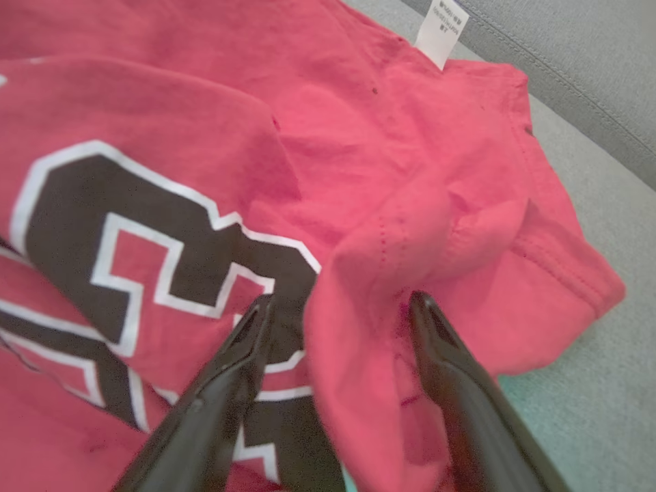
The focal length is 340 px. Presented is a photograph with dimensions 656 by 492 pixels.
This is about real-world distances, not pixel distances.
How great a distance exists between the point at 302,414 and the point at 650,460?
0.142 m

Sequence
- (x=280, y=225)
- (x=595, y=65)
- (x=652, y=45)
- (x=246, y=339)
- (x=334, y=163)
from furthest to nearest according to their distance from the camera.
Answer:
(x=652, y=45) > (x=595, y=65) > (x=334, y=163) > (x=280, y=225) > (x=246, y=339)

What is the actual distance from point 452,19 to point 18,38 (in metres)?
0.186

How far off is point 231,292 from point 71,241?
0.037 meters

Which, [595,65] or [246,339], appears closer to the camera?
[246,339]

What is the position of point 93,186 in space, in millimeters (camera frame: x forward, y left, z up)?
(68, 47, 12)

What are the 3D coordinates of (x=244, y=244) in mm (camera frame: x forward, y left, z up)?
(96, 23, 0)

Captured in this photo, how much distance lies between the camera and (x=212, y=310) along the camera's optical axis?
0.085 metres

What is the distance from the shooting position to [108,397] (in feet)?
0.236

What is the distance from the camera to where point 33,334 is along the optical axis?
0.068m

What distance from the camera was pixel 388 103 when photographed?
0.154 m

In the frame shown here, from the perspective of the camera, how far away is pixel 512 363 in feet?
0.351

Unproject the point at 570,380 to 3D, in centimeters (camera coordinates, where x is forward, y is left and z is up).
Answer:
(12.7, -9.3, -5.2)

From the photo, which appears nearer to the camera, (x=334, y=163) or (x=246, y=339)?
(x=246, y=339)

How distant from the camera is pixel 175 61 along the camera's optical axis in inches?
4.50

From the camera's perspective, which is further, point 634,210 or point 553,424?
point 634,210

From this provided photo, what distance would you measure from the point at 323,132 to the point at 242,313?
0.077 meters

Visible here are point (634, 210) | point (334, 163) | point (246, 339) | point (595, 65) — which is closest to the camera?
point (246, 339)

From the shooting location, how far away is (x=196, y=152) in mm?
85

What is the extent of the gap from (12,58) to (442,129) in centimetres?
14.6

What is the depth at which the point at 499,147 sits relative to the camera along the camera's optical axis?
0.151 metres

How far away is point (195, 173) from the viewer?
84mm

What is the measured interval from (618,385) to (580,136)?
0.547 feet
